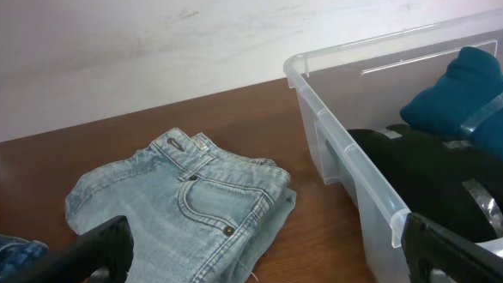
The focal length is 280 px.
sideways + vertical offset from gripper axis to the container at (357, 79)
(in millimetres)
Right by 113 millimeters, down by 26 millimeters.
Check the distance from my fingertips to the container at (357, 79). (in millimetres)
304 millimeters.
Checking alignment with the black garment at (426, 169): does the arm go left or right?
Right.
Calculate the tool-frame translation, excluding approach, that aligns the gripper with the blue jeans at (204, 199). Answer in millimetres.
Left by 70 millimeters, down by 126 millimeters.
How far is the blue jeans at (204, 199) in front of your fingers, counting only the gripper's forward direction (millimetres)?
166 millimeters.
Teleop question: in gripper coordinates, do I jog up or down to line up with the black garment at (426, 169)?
Down.
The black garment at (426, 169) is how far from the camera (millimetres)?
243 millimeters.
